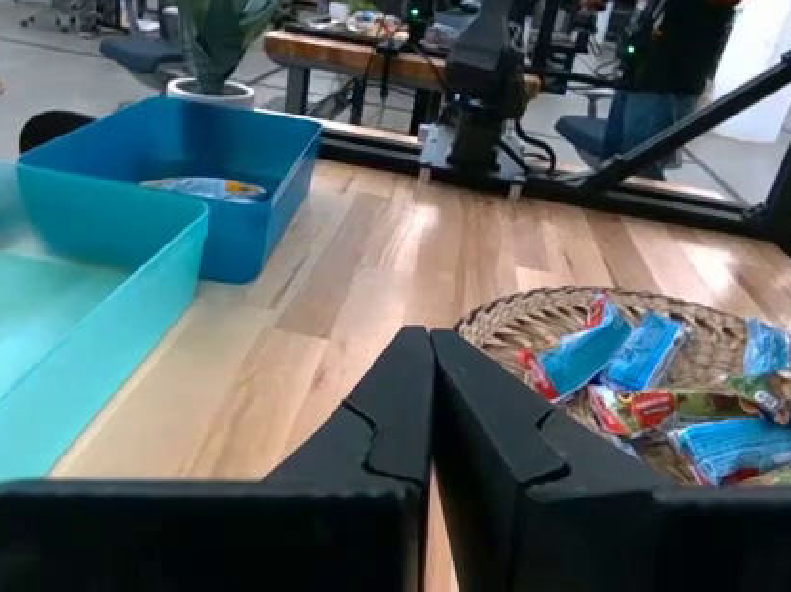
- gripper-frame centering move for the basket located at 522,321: 93 mm to the right, 149 mm down.
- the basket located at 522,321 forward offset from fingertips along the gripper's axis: 318 mm.
